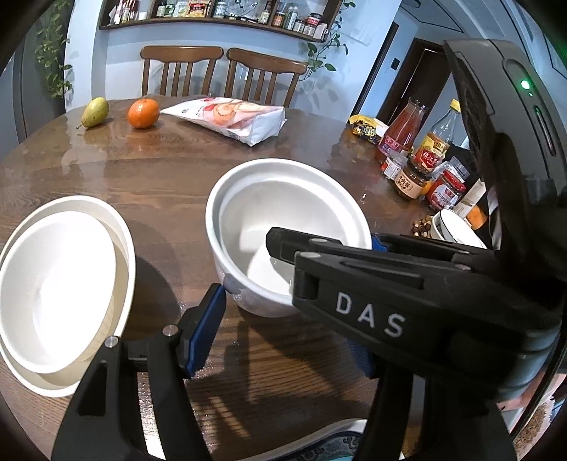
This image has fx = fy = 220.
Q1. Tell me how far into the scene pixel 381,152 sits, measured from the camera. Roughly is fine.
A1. Somewhere near 44 centimetres.

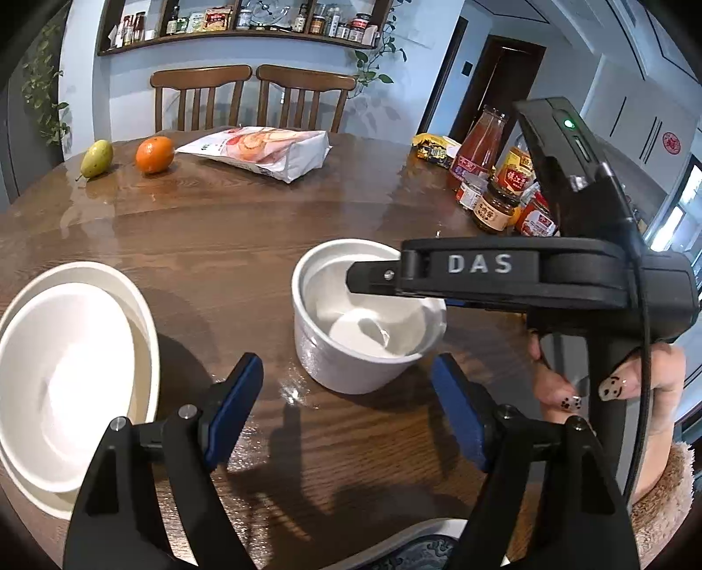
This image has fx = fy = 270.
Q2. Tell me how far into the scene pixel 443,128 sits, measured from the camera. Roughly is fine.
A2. Somewhere near 280 centimetres.

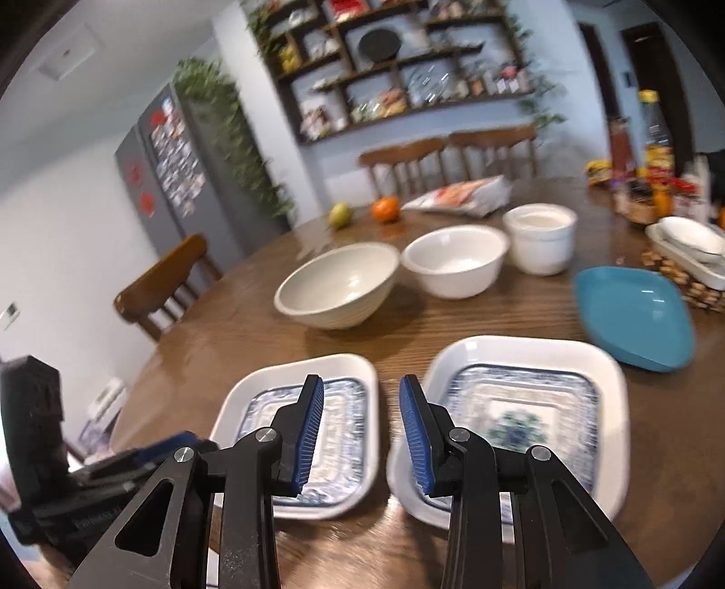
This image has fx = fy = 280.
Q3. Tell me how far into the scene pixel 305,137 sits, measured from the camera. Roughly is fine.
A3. Somewhere near 131 centimetres.

